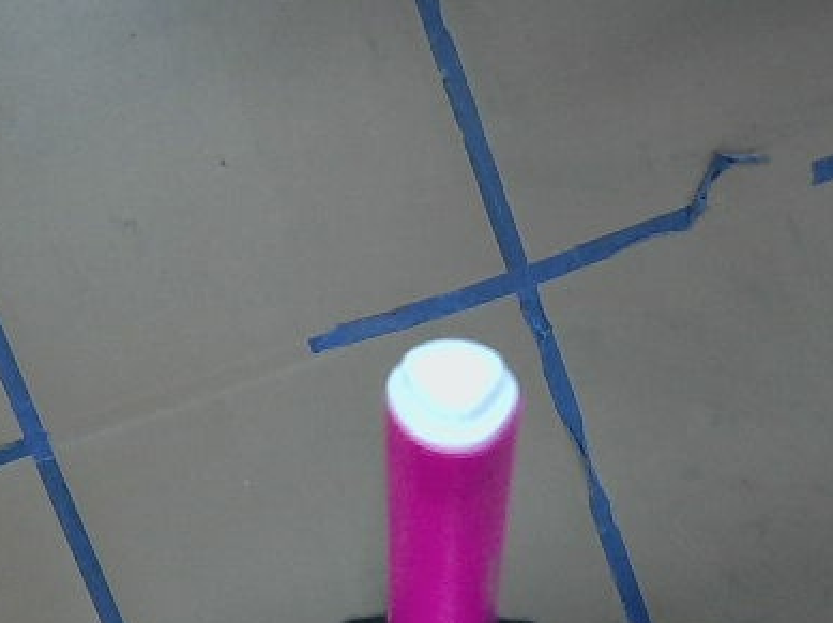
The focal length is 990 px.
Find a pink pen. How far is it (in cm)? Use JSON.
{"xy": [455, 405], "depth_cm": 10.8}
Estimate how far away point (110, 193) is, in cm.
44.7
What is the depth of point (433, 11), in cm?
43.0
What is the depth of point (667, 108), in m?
0.43
